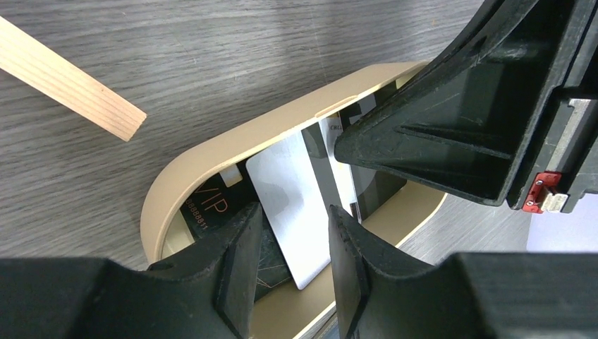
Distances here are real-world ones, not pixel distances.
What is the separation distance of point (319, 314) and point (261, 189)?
7.2 cm

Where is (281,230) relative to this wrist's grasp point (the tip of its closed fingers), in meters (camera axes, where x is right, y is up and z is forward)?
(-0.007, -0.013, 0.009)

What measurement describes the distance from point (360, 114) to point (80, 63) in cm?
13.2

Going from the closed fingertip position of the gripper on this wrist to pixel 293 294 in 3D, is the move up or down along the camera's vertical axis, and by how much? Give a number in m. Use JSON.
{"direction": "down", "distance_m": 0.051}

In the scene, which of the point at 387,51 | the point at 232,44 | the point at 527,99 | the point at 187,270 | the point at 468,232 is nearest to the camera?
the point at 187,270

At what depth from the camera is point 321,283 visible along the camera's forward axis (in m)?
0.174

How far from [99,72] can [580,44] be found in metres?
0.164

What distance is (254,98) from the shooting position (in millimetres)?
154

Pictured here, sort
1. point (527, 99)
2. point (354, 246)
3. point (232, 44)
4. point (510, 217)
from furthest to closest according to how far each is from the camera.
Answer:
point (510, 217) > point (232, 44) > point (527, 99) > point (354, 246)

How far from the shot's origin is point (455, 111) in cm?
12.8

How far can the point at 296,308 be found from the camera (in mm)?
163

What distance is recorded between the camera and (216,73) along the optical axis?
0.458 feet

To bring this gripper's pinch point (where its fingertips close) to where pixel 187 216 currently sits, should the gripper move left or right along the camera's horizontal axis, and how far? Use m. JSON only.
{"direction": "left", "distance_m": 0.047}

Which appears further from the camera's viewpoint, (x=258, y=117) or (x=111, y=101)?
(x=258, y=117)

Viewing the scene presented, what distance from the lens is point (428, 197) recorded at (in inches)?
8.22

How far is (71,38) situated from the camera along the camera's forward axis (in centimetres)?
10.7

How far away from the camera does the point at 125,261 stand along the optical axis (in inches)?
5.37

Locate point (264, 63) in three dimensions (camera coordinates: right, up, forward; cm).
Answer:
(-1.7, 5.4, 15.3)

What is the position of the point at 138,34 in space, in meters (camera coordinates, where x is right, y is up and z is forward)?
(-0.063, 0.053, 0.118)

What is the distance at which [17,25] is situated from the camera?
0.098m

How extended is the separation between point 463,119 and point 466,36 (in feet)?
0.116

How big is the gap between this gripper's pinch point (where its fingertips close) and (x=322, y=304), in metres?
0.057

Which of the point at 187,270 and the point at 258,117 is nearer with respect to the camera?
the point at 187,270

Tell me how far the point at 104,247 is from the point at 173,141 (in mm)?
54

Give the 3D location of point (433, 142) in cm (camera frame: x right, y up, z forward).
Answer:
(6.1, 1.3, 13.8)

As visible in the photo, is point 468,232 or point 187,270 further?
point 468,232

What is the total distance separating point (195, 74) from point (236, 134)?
0.034 meters
